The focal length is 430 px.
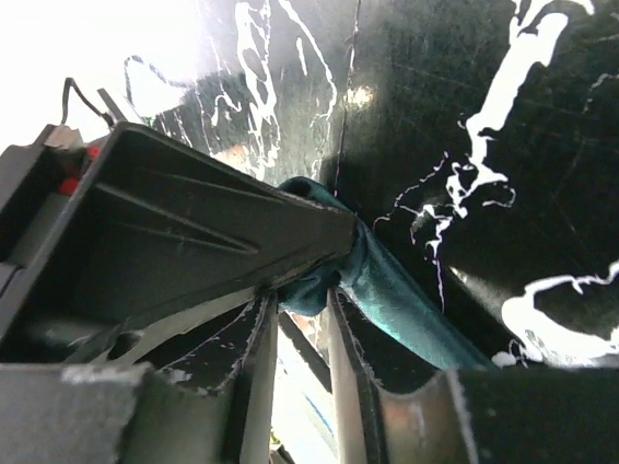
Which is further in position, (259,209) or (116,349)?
(259,209)

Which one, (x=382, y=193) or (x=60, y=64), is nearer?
(x=382, y=193)

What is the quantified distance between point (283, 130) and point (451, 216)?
0.08m

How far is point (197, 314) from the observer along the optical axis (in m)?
0.12

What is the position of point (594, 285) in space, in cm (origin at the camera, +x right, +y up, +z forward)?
(5.6, -1.0, 8.3)

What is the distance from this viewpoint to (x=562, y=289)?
0.296 ft

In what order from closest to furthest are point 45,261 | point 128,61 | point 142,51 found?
point 45,261
point 142,51
point 128,61

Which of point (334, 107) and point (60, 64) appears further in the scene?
point (60, 64)

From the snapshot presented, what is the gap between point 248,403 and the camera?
86 millimetres

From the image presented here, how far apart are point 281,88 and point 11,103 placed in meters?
0.71

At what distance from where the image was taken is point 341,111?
12.8 centimetres

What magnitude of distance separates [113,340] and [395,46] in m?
0.10

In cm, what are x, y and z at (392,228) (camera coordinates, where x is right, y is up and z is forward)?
(2.6, 0.1, 13.5)

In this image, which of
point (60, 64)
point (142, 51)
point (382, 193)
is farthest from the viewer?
point (60, 64)

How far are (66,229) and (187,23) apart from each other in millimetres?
132

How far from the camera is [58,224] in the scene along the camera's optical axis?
0.11 meters

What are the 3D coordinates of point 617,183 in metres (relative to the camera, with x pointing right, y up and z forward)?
(0.051, 0.008, 0.071)

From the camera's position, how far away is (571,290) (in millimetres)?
88

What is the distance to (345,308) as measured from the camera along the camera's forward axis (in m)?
0.12

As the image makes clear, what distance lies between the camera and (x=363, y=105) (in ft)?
0.39

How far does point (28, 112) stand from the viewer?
698 millimetres

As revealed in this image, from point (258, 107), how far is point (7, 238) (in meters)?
0.10

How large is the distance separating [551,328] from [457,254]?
2.8 centimetres
